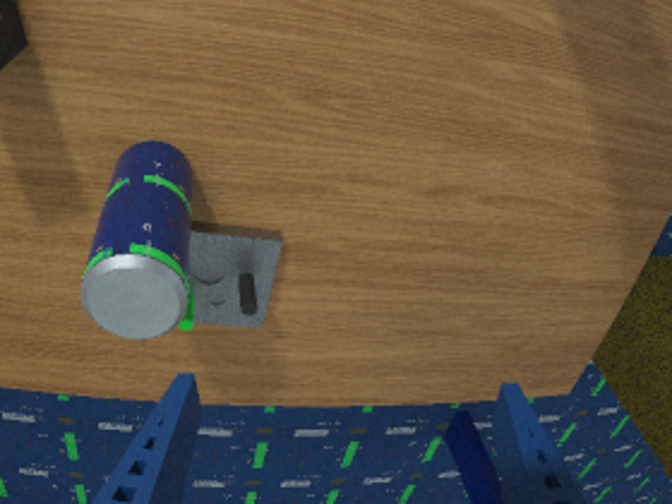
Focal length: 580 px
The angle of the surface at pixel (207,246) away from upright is 89 degrees.
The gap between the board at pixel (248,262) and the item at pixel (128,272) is 1.0 cm.
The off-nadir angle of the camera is 37 degrees.
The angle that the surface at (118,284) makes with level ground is 0 degrees.
